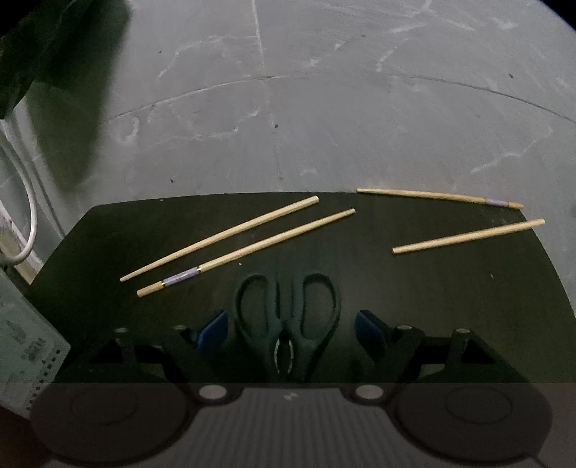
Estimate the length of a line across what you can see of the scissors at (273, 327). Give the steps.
Physical size ≈ 7.3 cm
Endpoints: (236, 327), (336, 327)
Size in the image = 336 - 236 = 100 px
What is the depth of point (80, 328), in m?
0.200
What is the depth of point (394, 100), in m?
0.218
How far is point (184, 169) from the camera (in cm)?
31.3
